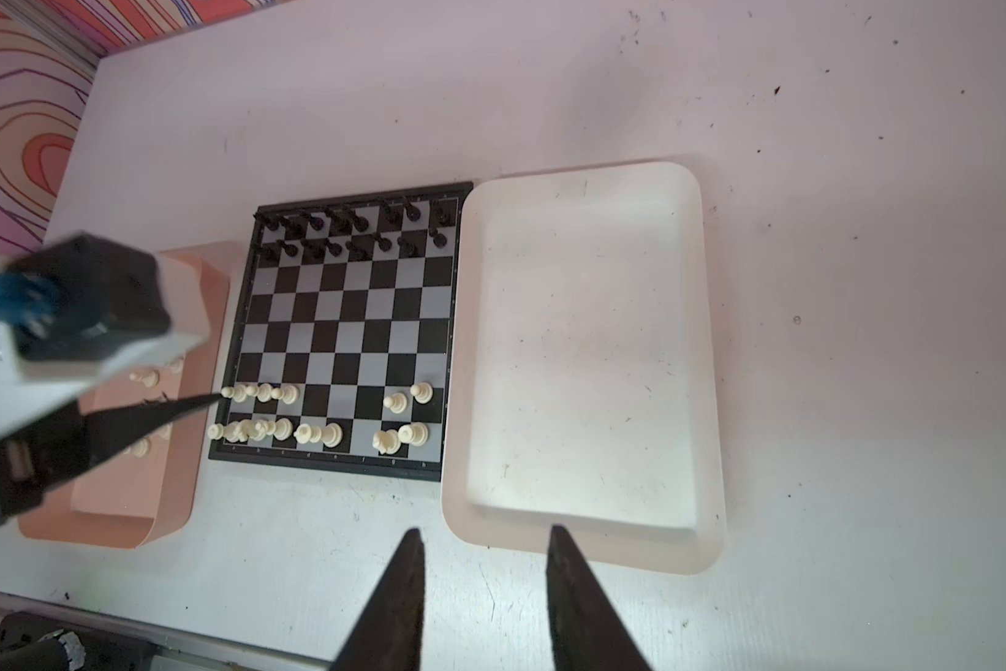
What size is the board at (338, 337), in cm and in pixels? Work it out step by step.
Physical size ≈ 24.7 cm
Edges: (324, 469), (354, 196)
Size in pixels = √((354 − 324)² + (469 − 196)²) = 275 px
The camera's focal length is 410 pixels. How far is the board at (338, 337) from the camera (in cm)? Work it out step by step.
Depth = focal length × physical size / size in pixels = 410 × 24.7 / 275 = 36.8 cm
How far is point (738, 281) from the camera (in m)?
0.320
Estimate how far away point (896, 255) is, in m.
0.296
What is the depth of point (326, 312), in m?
0.395
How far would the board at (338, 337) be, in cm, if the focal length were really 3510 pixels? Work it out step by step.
Depth = focal length × physical size / size in pixels = 3510 × 24.7 / 275 = 315.3 cm
